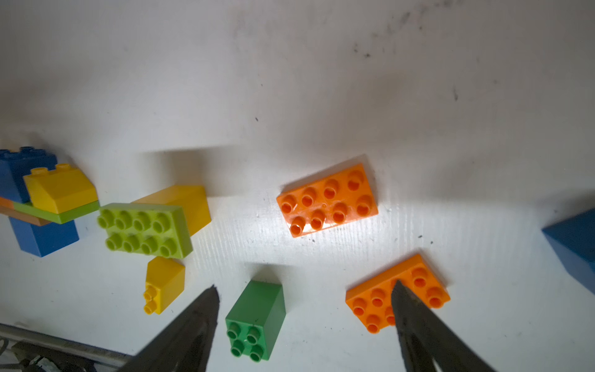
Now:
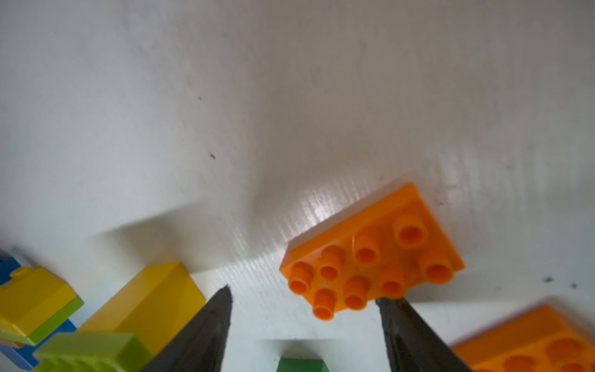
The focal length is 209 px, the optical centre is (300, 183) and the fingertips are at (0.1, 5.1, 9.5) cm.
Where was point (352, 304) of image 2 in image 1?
[314, 225]
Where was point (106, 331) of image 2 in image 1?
[157, 203]
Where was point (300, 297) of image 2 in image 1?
[281, 225]
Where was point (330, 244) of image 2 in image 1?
[310, 186]
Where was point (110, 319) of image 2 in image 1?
[158, 200]
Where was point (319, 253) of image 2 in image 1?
[302, 190]
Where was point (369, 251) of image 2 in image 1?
[331, 192]
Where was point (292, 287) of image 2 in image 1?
[282, 208]
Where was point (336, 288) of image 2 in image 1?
[307, 216]
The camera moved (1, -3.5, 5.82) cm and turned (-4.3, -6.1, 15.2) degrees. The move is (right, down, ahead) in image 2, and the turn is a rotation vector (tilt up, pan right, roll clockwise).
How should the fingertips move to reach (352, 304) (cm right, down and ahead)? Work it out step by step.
Match in image 1: (314, 225)
Lens distortion: small
Without the rotation = (314, 225) rotated by (4.3, 6.1, -15.2) degrees = (345, 201)
Parallax in y = 201 - 304 = -103 px
Pixels from centre = 201 - 183 = 18 px
Depth = (focal length · move down - pixels from centre · move ahead) / parallax = (209 · (-3.5) - 18 · 5.82) / (-103) = (-731.5 - 104.76) / (-103) = -836.26 / (-103) = 8.1 cm
Right of the camera ≈ 2.0 cm
Down from the camera ≈ 4.4 cm
From the fingertips = (right, down, depth) - fingertips = (2.0, 4.4, 8.1) - (0.1, 5.1, 9.5) = (1.9, -0.7, -1.4) cm
Between the fingers? maybe
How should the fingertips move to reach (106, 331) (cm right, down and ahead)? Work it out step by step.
Match in image 1: (157, 203)
Lens distortion: small
Without the rotation = (157, 203) rotated by (4.3, 6.1, -15.2) degrees = (196, 218)
Parallax in y = 218 - 331 = -113 px
Pixels from centre = 218 - 183 = 35 px
Depth = (focal length · move down - pixels from centre · move ahead) / parallax = (209 · (-3.5) - 35 · 5.82) / (-113) = (-731.5 - 203.7) / (-113) = -935.2 / (-113) = 8.3 cm
Right of the camera ≈ -7.7 cm
Down from the camera ≈ 5.5 cm
From the fingertips = (right, down, depth) - fingertips = (-7.7, 5.5, 8.3) - (0.1, 5.1, 9.5) = (-7.8, 0.4, -1.2) cm
Between the fingers? no
